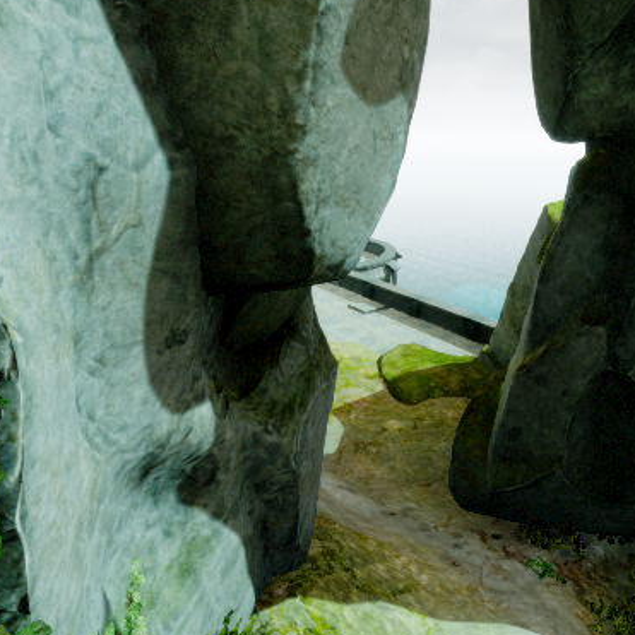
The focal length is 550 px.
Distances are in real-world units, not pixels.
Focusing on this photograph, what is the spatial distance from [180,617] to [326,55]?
3796 millimetres

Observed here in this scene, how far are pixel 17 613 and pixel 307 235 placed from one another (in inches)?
89.3

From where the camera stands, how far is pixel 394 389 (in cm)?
1551

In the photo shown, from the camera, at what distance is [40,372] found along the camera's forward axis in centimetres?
240

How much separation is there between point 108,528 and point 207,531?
107cm

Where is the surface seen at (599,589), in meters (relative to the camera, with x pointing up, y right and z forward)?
(-4.29, 4.47, 8.17)

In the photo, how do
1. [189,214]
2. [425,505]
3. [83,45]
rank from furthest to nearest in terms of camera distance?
[425,505] > [189,214] > [83,45]

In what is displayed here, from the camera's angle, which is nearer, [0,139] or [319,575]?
[0,139]

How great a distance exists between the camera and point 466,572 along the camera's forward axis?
8064 millimetres

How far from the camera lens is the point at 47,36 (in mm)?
2332

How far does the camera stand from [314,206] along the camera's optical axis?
3.37 meters

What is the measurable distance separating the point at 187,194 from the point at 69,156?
2.42ft

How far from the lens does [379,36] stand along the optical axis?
3231mm

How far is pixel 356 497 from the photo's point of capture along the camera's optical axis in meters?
10.0

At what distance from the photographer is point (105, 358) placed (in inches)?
123

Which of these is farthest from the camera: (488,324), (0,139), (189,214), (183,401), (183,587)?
(488,324)

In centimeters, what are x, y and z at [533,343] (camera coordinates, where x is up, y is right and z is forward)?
(-46, 394, 946)

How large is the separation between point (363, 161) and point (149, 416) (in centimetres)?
209

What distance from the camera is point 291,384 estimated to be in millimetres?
5408

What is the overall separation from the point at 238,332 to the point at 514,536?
7269mm

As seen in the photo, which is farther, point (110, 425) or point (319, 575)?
point (319, 575)

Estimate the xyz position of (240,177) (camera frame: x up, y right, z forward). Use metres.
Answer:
(0.80, -0.41, 3.18)

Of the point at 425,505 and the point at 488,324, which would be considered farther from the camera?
the point at 488,324
